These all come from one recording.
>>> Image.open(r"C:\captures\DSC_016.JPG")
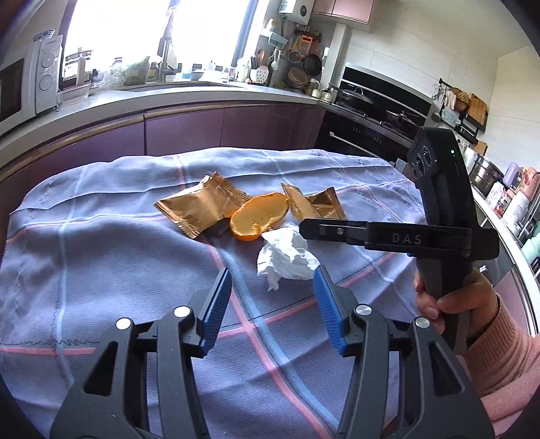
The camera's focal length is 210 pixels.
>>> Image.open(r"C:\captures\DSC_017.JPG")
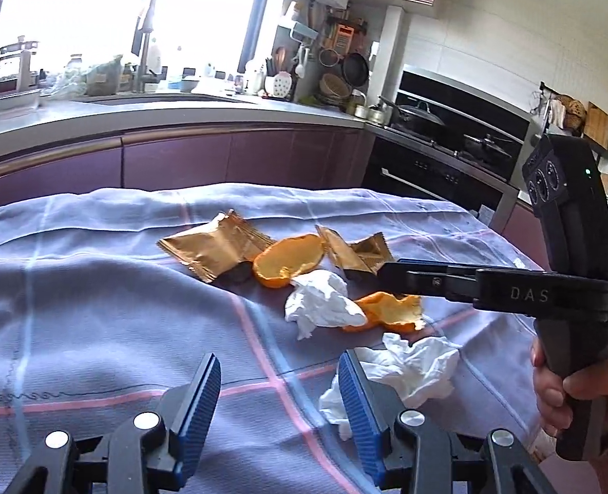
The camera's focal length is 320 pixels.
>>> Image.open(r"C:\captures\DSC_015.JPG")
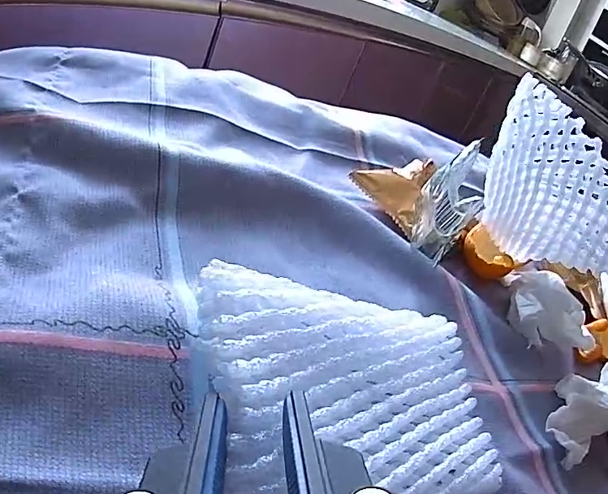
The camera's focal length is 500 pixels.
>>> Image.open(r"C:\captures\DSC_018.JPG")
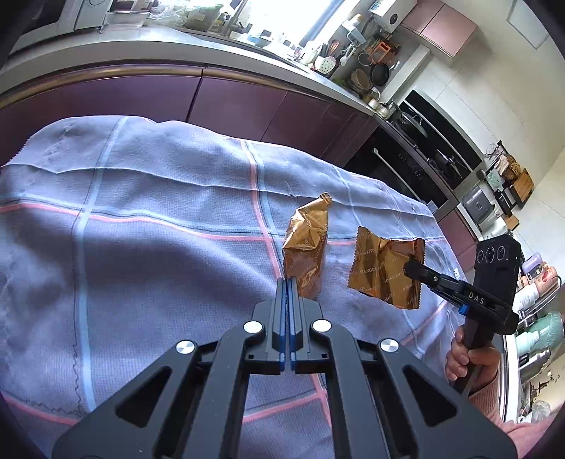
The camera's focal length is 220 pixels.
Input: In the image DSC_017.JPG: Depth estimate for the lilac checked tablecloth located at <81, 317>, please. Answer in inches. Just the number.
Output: 7.1
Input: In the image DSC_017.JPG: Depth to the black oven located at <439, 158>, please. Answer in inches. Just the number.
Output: 59.8
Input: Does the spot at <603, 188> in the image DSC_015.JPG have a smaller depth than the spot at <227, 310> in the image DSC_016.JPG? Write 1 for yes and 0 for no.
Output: 0
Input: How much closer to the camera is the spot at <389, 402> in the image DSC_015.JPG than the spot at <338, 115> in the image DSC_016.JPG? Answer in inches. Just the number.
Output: 50.4
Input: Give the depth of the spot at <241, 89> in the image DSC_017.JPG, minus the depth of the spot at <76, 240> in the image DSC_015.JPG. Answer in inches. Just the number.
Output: 54.7
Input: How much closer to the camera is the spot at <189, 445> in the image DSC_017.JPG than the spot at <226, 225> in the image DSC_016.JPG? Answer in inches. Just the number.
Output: 6.0
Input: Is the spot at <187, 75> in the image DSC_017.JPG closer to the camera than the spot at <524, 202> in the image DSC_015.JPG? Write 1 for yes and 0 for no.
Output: 0
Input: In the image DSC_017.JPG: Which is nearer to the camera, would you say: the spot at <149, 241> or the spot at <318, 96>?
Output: spot at <149, 241>
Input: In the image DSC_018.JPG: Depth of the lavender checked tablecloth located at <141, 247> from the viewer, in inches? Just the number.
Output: 4.8
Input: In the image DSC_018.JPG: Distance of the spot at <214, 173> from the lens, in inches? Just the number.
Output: 8.3
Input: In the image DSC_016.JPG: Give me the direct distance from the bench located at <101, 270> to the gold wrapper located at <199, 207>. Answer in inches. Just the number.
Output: 4.9
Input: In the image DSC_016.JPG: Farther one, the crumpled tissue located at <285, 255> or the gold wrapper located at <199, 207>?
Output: gold wrapper
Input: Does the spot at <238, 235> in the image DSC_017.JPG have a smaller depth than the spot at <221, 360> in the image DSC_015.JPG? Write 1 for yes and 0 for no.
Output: 0
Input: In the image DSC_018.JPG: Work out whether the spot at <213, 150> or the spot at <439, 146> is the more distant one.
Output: spot at <439, 146>
